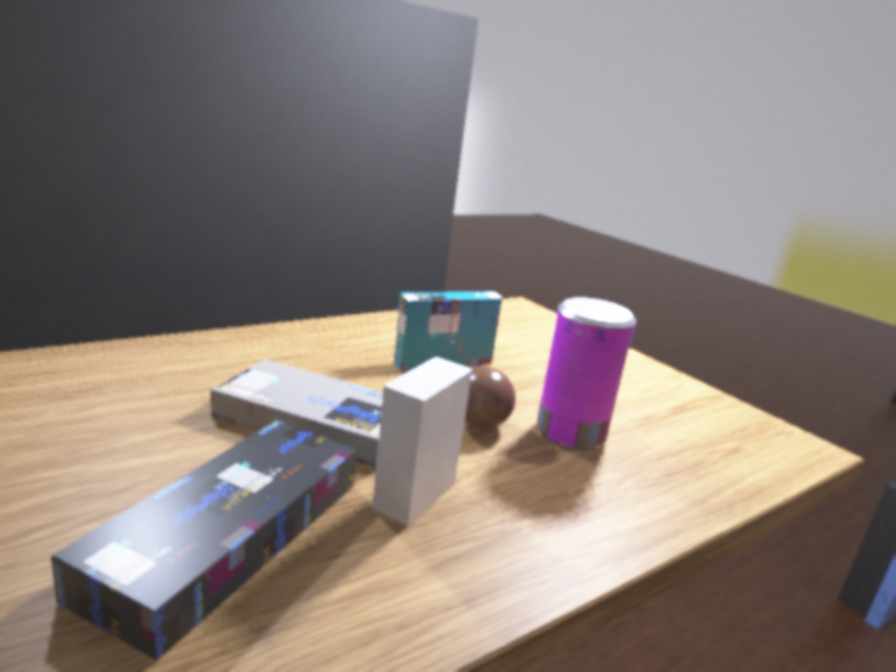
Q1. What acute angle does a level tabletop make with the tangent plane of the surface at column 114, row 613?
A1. 90 deg

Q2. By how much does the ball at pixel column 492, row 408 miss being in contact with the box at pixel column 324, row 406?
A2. 3.1 cm

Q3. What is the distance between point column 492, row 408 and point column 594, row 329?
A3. 10.8 cm

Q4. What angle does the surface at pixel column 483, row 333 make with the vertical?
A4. 0 deg

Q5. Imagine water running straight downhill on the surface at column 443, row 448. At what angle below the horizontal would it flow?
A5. 90 deg

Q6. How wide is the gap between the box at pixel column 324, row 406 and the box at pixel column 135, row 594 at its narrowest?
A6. 2.5 cm

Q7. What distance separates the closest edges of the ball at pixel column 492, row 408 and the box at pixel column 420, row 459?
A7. 6.8 cm

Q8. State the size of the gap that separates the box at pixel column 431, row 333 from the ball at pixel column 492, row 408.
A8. 9.5 cm

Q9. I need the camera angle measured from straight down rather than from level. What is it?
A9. 69 deg

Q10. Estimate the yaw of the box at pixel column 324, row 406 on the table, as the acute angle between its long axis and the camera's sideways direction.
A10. 20 deg

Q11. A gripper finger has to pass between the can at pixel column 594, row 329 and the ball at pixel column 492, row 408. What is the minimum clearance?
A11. 2.4 cm

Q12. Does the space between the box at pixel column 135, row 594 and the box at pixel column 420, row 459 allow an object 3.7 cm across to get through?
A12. no

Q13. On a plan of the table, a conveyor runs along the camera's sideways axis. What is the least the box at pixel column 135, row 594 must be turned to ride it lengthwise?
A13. 65 deg

